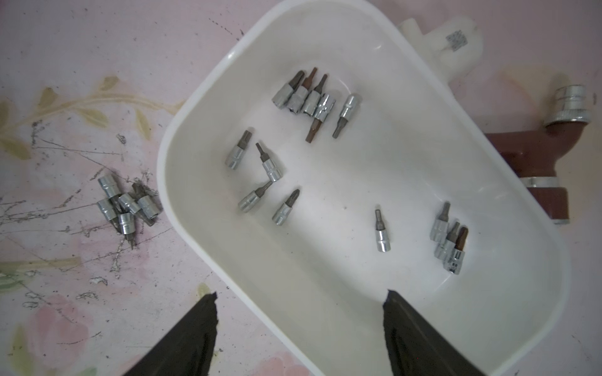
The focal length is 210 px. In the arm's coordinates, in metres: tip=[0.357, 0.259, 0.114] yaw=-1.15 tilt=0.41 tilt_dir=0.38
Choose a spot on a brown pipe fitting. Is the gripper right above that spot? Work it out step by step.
Brown pipe fitting: pixel (531, 150)
Spot straight below the gripper: (297, 237)
Error right in the picture ≈ 0.178 m
Error up in the picture ≈ 0.072 m
Picture right, in the arm's axes = (cos(yaw), sin(yaw)) = (cos(-1.15), sin(-1.15)) = (0.408, -0.913)
Picture up, in the arm's axes = (-sin(yaw), cos(yaw)) = (0.913, 0.408)
Move = error right × picture right + error up × picture up = 0.178 × (0.408, -0.913) + 0.072 × (0.913, 0.408) = (0.138, -0.133) m
New position = tip + move = (0.357, 0.259) + (0.138, -0.133) = (0.495, 0.126) m
Distance to move = √(0.138² + (-0.133)²) = 0.192 m
Lined up (within 0.02 m)? 0.192 ≥ 0.02, so no
